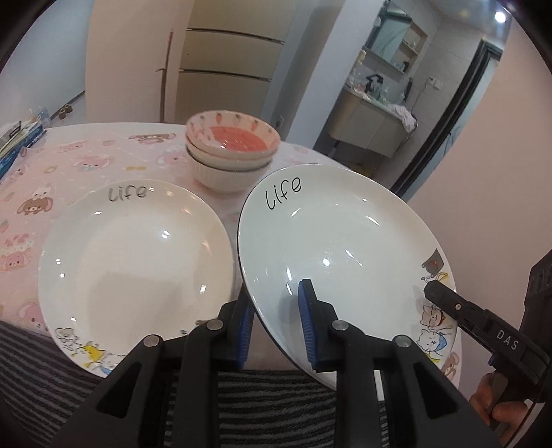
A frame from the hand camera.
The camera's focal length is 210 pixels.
the cluttered washbasin cabinet seen at (373, 127) depth (from camera): 1408 mm
closer to camera (the beige fridge seen at (227, 69) vs the white plate seen at (345, 248)): The white plate
distance from camera to point (332, 273): 159 mm
viewer distance to point (395, 302): 157 mm
estimated depth of point (291, 142): 1439 mm
